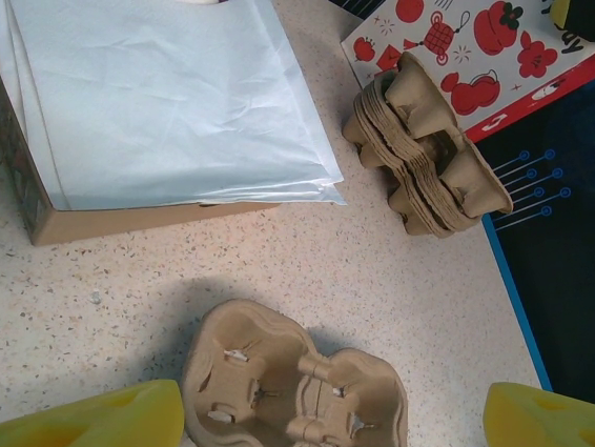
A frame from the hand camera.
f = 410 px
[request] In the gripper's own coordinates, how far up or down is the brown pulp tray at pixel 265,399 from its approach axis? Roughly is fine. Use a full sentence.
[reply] The gripper's vertical error to the brown pulp tray at pixel 265,399, expressed in its own frame, is 17 cm down.
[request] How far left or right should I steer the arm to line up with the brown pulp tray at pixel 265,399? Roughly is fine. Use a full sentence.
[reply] The left/right displacement of the brown pulp tray at pixel 265,399 relative to the tool tip is 5 cm to the left.
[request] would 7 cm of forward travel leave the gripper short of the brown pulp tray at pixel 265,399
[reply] Yes
